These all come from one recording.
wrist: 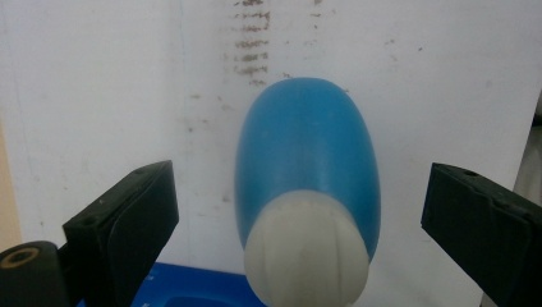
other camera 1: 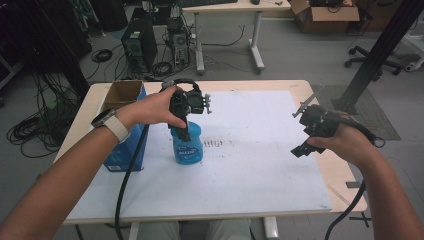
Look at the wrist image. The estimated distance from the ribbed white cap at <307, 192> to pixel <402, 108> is 196 mm.
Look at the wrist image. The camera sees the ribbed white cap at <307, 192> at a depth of 77 mm.
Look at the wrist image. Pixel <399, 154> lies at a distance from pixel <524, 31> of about 129 mm.
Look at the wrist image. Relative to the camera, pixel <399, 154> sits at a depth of 246 mm.
